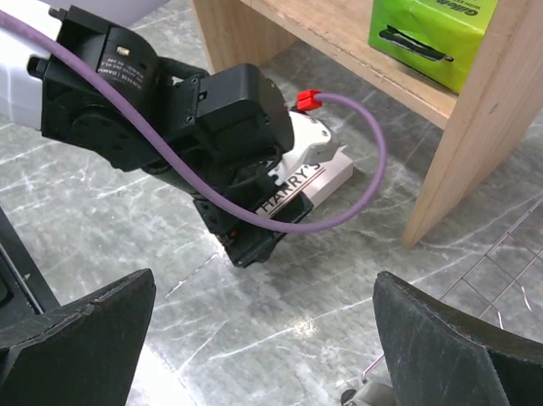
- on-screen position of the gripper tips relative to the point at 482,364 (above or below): above
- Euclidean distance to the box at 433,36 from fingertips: 8.9 in
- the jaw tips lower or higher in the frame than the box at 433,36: lower
